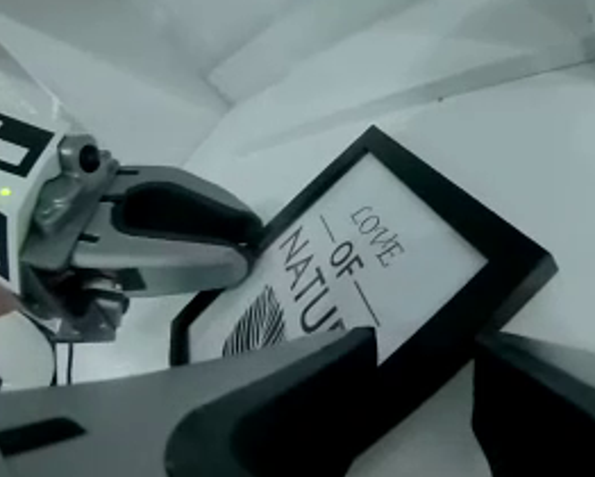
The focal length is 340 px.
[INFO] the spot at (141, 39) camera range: 24.2 inches.
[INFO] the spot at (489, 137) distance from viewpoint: 6.0 inches.
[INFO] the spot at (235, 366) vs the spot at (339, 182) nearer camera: The spot at (235, 366).
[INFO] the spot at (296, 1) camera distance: 16.8 inches.
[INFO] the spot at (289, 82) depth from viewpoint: 18.1 inches.
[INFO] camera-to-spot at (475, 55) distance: 6.8 inches.
